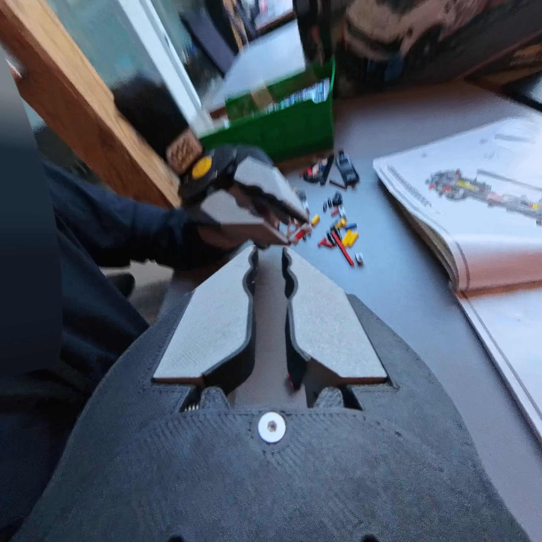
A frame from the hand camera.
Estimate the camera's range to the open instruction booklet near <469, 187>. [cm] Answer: Approximately 26.8cm.
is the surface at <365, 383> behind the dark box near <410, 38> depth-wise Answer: no
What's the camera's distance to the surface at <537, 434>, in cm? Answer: 14.7cm from the camera.
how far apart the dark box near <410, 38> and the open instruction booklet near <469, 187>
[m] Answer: Somewhere around 0.406m.
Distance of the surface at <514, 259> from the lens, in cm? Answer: Its depth is about 19.1cm.
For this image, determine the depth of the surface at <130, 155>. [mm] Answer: Close to 836mm.
